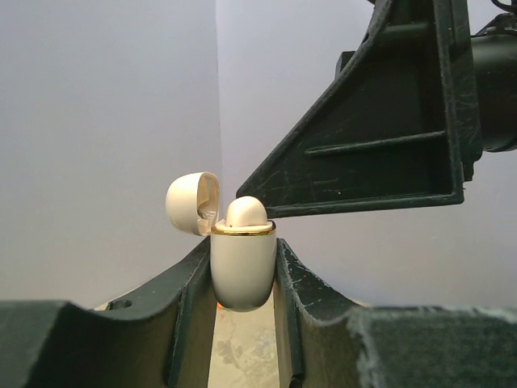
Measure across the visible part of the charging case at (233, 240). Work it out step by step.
Physical span ≈ 5.2 cm
Endpoints: (194, 173), (267, 298)
Apparent span = √((267 - 194)² + (298 - 173)²) = 145 px
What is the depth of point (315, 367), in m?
0.050
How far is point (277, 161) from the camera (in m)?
0.125
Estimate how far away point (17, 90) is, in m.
0.506
